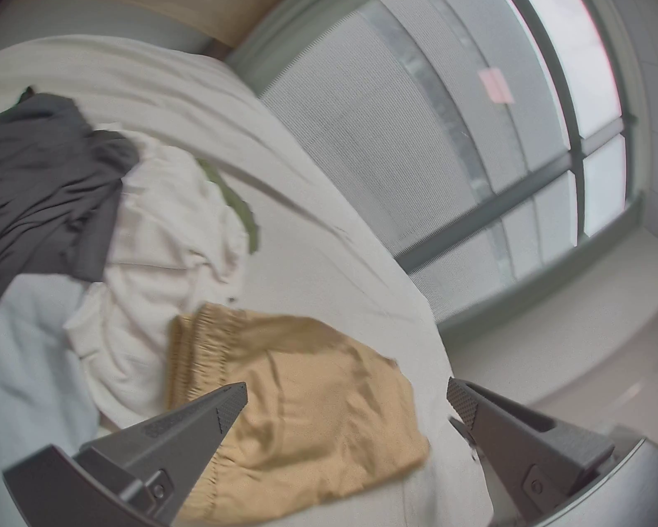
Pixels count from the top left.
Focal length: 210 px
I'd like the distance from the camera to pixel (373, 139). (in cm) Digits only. 103.5
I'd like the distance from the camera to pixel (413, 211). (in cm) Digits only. 127.5
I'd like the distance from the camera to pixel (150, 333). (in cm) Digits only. 13.0
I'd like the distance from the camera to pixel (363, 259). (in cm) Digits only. 73.3
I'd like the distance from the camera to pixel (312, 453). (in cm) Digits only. 17.2
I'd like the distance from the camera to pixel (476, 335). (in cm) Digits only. 161.1
